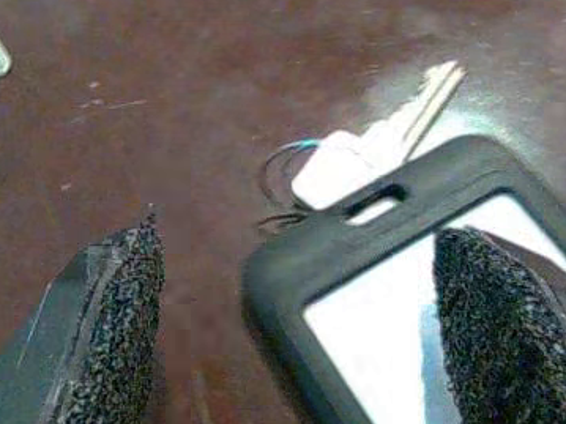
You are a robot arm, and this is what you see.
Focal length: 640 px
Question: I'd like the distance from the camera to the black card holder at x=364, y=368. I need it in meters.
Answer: 0.120 meters

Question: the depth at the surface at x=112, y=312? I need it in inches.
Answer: 3.3 inches

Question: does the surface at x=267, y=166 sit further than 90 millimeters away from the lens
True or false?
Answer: true

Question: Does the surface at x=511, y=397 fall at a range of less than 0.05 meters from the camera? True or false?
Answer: false

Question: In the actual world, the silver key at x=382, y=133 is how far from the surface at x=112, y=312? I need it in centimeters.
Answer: 8.8 centimeters

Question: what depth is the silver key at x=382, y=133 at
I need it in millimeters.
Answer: 151 millimeters

